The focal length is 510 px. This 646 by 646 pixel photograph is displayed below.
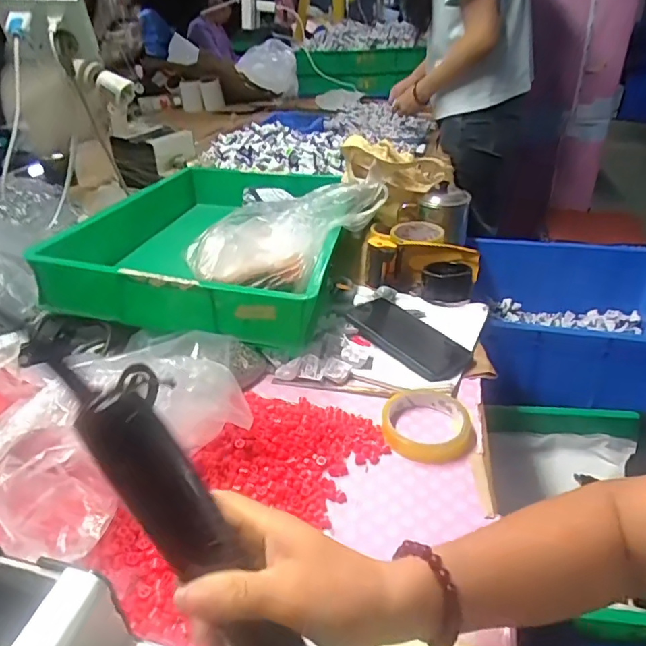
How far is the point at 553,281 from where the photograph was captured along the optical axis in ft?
4.624

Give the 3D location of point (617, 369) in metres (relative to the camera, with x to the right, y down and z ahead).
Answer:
(0.600, 0.094, 1.036)

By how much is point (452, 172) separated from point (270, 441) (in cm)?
124.5

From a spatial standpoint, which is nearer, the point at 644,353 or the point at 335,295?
the point at 335,295

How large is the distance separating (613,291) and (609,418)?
2.007 ft

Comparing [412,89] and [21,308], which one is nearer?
[21,308]

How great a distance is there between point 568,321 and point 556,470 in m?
0.653

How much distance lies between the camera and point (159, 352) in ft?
1.893

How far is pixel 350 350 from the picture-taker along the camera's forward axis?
0.642 m

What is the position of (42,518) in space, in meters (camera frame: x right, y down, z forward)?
(-0.205, 0.143, 0.370)

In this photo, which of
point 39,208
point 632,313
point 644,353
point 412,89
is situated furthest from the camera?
point 412,89

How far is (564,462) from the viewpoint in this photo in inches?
36.32

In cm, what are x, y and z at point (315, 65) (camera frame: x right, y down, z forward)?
(-3.5, -127.0, 251.5)

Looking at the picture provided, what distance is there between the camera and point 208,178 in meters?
1.184

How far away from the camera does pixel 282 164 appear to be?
1.286 metres

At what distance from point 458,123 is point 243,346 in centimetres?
136.5

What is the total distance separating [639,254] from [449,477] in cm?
123.6

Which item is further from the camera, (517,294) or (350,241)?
(517,294)

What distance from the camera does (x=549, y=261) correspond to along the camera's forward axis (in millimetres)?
1401

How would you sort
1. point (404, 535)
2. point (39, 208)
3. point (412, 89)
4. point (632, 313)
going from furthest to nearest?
point (412, 89), point (632, 313), point (39, 208), point (404, 535)

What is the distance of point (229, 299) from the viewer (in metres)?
0.621

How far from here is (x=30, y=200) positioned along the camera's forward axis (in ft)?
3.741

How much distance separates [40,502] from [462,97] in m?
1.792
